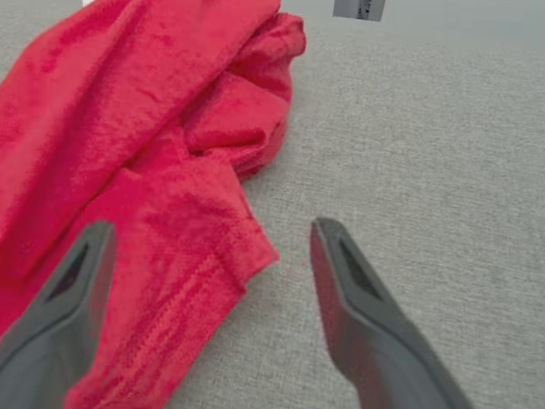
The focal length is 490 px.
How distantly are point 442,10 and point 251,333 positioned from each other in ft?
1.97

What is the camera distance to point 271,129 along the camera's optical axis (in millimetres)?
207

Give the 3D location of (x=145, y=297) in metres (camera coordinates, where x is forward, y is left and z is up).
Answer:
(0.144, 0.037, -0.027)

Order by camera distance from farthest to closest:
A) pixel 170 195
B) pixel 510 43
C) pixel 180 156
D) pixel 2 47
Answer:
pixel 510 43
pixel 2 47
pixel 180 156
pixel 170 195

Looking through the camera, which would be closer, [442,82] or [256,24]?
[256,24]

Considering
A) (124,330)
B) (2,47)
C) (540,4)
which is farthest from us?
(540,4)

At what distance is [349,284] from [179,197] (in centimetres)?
8.2

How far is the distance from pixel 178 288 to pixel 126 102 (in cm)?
7.7

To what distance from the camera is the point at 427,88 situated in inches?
12.12

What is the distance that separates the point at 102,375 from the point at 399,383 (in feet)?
0.28

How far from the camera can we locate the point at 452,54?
13.92 inches

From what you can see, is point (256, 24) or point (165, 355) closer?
point (165, 355)

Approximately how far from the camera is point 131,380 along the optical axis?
0.13 m

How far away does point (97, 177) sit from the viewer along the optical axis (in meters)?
0.17

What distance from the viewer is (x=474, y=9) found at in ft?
2.09

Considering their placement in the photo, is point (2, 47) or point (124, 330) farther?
point (2, 47)

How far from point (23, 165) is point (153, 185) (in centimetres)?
4.4

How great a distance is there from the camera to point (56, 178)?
6.45 inches

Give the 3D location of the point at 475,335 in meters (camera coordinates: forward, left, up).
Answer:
(0.184, -0.069, -0.044)

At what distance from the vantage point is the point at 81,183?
167 mm

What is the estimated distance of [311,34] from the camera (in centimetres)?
36.3

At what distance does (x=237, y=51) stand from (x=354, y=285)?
149mm

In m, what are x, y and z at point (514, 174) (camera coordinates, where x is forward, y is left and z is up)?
(0.250, -0.115, 0.015)
